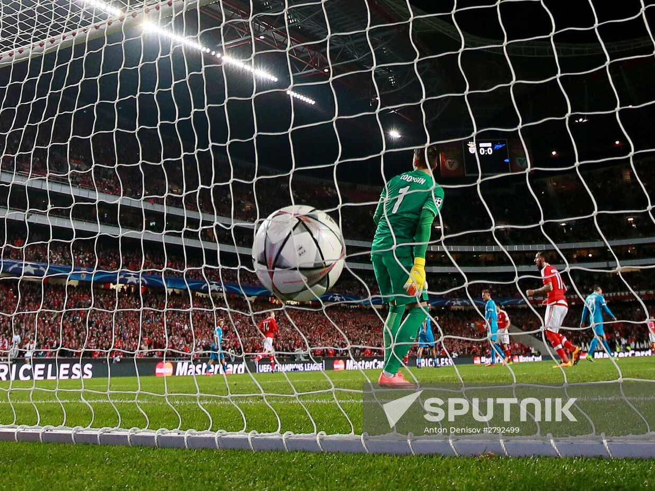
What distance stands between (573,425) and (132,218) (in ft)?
70.0

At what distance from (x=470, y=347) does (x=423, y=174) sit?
1876 centimetres

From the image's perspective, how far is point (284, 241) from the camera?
3.63m

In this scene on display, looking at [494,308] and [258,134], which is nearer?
[258,134]

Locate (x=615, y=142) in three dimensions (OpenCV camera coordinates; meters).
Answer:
(12.49, -4.46, 23.86)

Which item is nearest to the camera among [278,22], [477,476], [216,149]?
[477,476]

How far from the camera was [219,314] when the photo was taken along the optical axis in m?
19.9

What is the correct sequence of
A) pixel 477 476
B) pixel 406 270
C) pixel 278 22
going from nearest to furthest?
pixel 477 476 < pixel 406 270 < pixel 278 22

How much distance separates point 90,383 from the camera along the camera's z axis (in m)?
9.65

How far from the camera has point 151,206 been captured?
60.3 ft

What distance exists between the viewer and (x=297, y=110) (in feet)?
72.0

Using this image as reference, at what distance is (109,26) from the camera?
13.8ft

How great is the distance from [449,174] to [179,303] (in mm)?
12043

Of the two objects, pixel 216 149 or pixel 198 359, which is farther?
pixel 216 149

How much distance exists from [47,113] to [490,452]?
19087 millimetres

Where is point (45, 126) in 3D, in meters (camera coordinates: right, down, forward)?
(-9.34, -3.96, 18.53)

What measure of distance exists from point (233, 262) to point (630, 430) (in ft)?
74.0

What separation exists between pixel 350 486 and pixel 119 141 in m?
21.7

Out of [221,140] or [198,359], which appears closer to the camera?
[198,359]

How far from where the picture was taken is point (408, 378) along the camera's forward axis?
640cm

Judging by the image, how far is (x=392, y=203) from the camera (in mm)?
3519

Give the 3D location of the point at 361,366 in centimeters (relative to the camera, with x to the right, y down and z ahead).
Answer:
(105, 373, 1713)

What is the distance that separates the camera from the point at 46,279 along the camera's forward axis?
1839 centimetres
